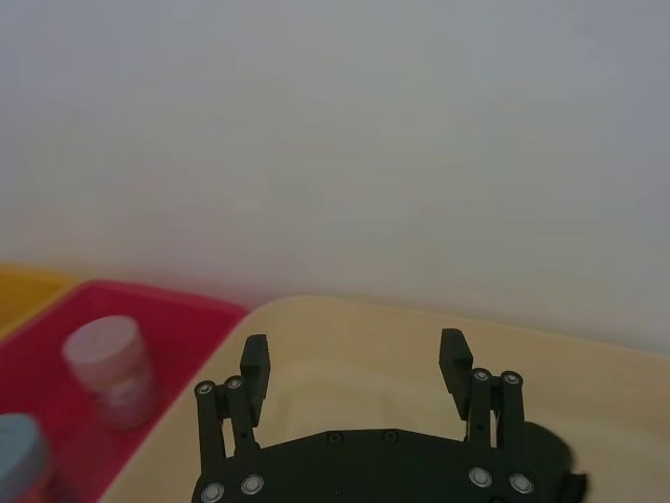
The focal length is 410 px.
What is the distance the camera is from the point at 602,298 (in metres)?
0.297

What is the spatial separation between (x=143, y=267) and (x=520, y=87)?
0.386 meters

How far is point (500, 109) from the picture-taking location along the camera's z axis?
251 millimetres

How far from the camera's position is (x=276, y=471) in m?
0.102

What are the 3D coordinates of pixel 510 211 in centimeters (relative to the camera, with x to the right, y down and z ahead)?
(12.0, -2.8, 28.4)

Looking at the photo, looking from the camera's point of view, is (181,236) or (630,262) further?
(181,236)

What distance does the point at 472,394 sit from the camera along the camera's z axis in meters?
0.142

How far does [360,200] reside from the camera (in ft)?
1.038

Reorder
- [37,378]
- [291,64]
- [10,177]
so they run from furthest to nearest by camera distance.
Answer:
[10,177], [37,378], [291,64]

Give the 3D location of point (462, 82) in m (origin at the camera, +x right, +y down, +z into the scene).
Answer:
(0.076, -0.103, 0.249)

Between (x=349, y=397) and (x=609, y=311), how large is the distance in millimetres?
213

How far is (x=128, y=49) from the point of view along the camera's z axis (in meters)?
0.307

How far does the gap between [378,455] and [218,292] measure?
0.344 meters

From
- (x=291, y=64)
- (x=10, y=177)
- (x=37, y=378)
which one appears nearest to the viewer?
(x=291, y=64)

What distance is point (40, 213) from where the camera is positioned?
0.445 meters

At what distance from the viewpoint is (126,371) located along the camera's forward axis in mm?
318

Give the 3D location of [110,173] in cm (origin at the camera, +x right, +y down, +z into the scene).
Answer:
(-21.2, -7.3, 38.2)

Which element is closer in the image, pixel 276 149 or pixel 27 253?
pixel 276 149

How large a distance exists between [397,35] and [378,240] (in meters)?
0.148

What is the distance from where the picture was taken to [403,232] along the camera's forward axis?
0.320 meters

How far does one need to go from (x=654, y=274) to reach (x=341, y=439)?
0.274 m

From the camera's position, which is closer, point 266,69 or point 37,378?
point 266,69

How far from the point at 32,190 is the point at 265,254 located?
10.55 inches
